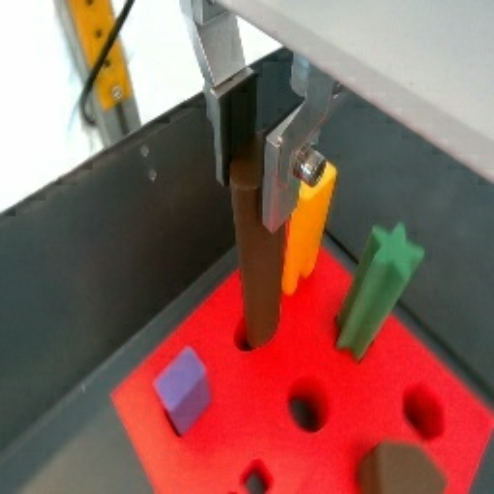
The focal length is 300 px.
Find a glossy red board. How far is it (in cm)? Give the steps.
Position in the image: (400, 392)
Edges: (134, 372), (450, 372)
Size in the image = 450 - 134 = 316 px
Real size ≈ 28.1 cm
Depth = focal length × real size / size in the image = 300 × 28.1 / 316 = 26.7 cm
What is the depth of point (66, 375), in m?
0.294
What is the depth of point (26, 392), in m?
0.274
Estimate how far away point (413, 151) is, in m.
0.341
